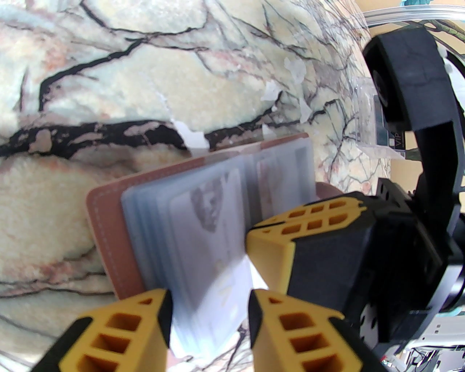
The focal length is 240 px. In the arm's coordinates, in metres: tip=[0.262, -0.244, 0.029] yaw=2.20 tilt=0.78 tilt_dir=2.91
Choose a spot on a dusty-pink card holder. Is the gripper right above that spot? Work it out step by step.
Dusty-pink card holder: at (108, 218)
Spot straight below the gripper: (192, 287)
Gap right in the image ≈ -0.030 m
Gap up in the image ≈ 0.032 m
Image right, in the arm's axes = (cos(yaw), sin(yaw)) = (cos(2.20), sin(2.20)) = (-0.589, 0.808)
Image up, in the arm's axes = (-sin(yaw), cos(yaw)) = (-0.808, -0.589)
Move = gap right × image right + gap up × image up = -0.030 × (-0.589, 0.808) + 0.032 × (-0.808, -0.589) = (-0.008, -0.043) m
Goal = tip + move = (0.262, -0.244) + (-0.008, -0.043) = (0.254, -0.287) m
Length of the move = √((-0.008)² + (-0.043)²) = 0.044 m
Lined up (within 0.02 m)? 0.044 ≥ 0.02, so no
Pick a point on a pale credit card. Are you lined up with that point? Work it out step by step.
Pale credit card: at (218, 291)
Spot straight below the gripper: (192, 287)
Gap right in the image ≈ 0.019 m
Gap up in the image ≈ -0.009 m
Image right, in the arm's axes = (cos(yaw), sin(yaw)) = (cos(2.20), sin(2.20)) = (-0.589, 0.808)
Image up, in the arm's axes = (-sin(yaw), cos(yaw)) = (-0.808, -0.589)
Move = gap right × image right + gap up × image up = 0.019 × (-0.589, 0.808) + (-0.009) × (-0.808, -0.589) = (-0.004, 0.021) m
Goal = tip + move = (0.262, -0.244) + (-0.004, 0.021) = (0.258, -0.223) m
Length of the move = √((-0.004)² + 0.021²) = 0.021 m
Lined up (within 0.02 m)? 0.021 ≥ 0.02, so no
